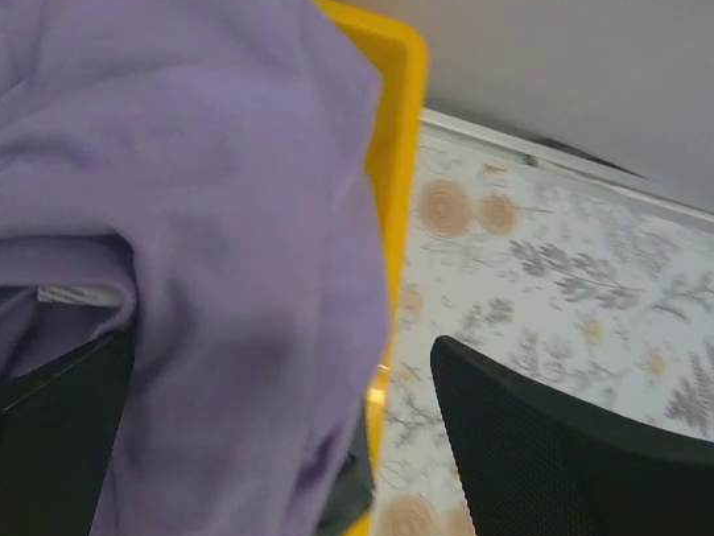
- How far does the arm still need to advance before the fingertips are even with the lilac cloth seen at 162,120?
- About 6.6 cm along the axis.
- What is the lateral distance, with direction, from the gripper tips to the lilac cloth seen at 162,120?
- Estimate: 3.8 cm to the left.
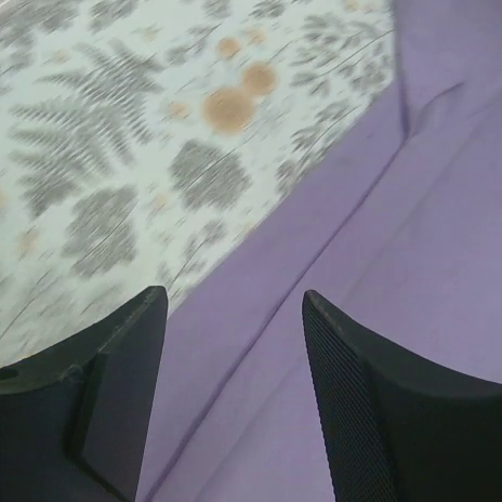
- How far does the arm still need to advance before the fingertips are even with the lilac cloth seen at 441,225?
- About 16.2 cm along the axis.
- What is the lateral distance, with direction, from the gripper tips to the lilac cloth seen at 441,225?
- Estimate: 17.6 cm to the right.
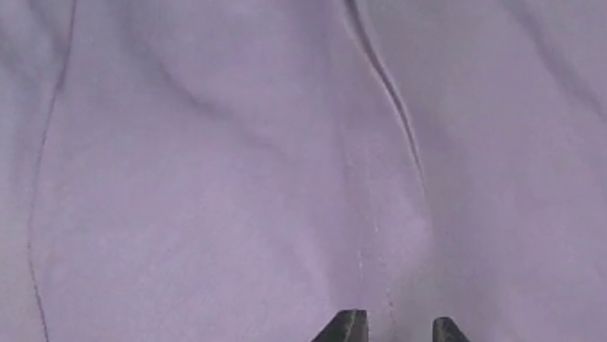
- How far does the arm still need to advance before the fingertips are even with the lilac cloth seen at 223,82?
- About 12.4 cm along the axis.
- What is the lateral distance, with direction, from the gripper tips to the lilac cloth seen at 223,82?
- Estimate: 6.3 cm to the left.
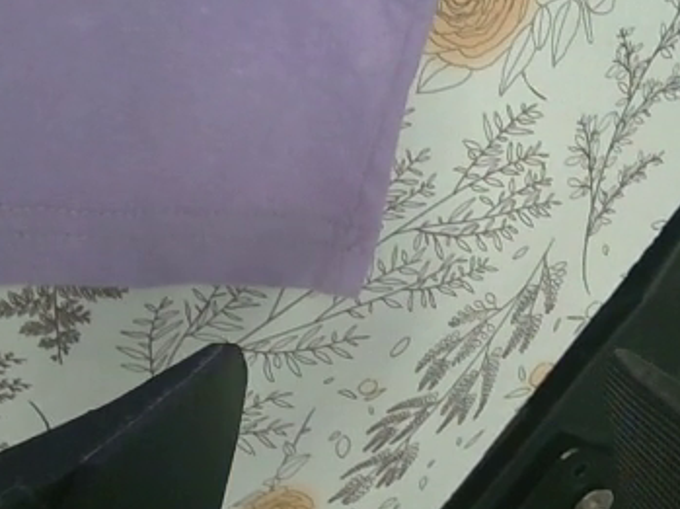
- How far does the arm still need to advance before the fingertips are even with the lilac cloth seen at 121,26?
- About 6.0 cm along the axis.
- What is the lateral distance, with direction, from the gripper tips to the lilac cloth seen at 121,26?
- Estimate: 6.3 cm to the left.
